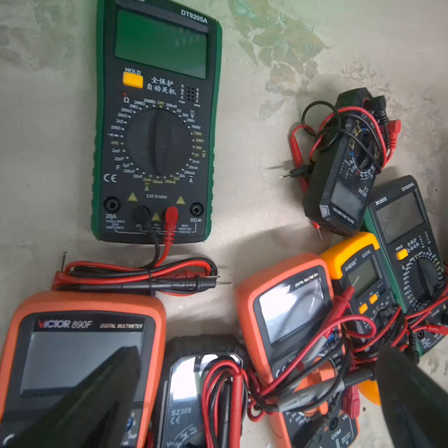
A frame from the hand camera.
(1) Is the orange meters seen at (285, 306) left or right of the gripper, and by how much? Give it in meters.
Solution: right 0.017 meters
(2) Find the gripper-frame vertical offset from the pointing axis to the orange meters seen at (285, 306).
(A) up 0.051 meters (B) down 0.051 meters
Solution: B
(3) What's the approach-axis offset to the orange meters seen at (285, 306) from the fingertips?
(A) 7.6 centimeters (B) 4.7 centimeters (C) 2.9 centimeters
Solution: A
